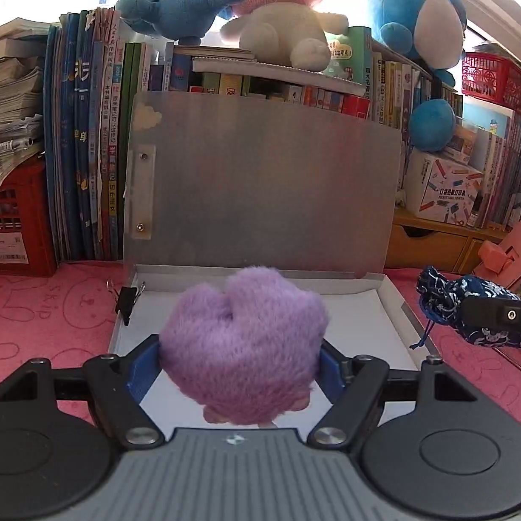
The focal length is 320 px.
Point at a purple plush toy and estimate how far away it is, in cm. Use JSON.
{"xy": [241, 344], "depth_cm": 11.7}
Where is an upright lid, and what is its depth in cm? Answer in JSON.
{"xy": [261, 188], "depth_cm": 33.8}
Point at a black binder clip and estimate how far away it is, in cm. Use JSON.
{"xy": [126, 298], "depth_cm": 27.6}
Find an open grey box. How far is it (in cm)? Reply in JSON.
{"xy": [403, 314], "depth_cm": 32.2}
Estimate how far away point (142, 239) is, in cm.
33.0
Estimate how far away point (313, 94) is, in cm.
32.8
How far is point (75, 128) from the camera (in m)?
0.279
